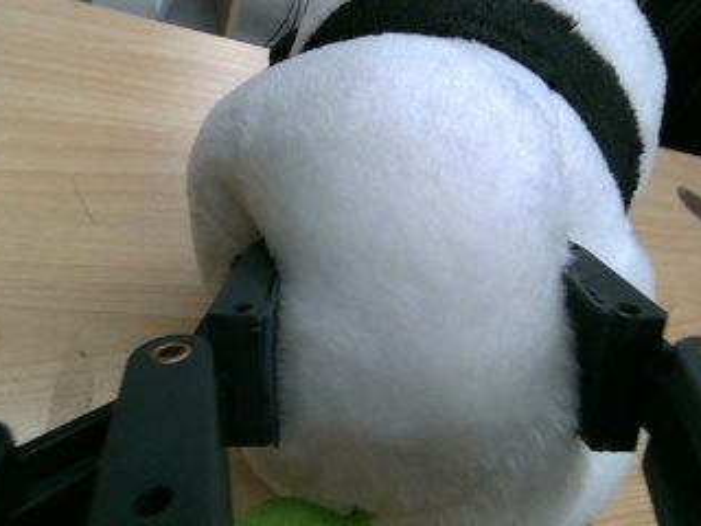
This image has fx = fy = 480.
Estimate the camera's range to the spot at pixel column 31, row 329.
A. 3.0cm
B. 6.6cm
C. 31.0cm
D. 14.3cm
D
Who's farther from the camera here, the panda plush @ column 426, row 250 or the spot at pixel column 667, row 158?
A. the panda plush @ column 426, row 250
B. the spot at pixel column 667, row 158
B
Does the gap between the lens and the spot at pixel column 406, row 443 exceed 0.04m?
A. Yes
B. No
A
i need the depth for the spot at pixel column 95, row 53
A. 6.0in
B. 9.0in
B
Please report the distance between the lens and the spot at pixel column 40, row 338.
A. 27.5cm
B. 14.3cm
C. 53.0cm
B
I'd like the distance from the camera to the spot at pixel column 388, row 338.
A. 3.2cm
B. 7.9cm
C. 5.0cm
B
